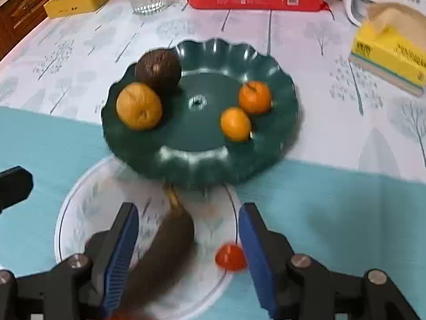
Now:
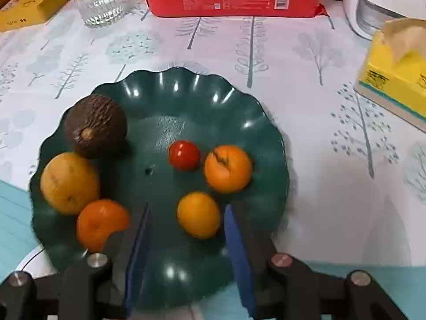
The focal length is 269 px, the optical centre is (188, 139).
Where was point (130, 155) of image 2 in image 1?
[181, 93]
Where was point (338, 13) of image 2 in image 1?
[339, 9]
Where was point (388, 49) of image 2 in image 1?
[371, 26]
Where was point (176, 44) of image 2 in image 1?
[212, 27]
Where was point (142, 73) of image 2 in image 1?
[189, 42]
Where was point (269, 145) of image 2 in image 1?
[285, 85]
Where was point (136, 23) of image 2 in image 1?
[178, 13]
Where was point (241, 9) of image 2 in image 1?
[261, 3]
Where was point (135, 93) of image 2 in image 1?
[185, 54]
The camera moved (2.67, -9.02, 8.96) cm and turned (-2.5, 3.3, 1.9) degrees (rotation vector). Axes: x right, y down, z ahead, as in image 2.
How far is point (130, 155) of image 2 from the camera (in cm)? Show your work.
In image 1: (181, 93)
Lens distortion: small
With the camera's turn undone = (181, 93) rotated by (2.5, -3.3, -1.9) degrees = (164, 81)
Parallax in y = 81 - 155 = -74 px
Pixels from centre = 81 - 139 = -58 px
Depth = (focal length * move down - pixels from centre * move ahead) / parallax = (269 * (-9.02) - (-58) * 8.96) / (-74) = (-2426.38 - (-519.68)) / (-74) = -1906.7 / (-74) = 25.8 cm
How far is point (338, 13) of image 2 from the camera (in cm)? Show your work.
In image 1: (339, 9)
Lens distortion: too large to triangulate
Depth: about 37.9 cm
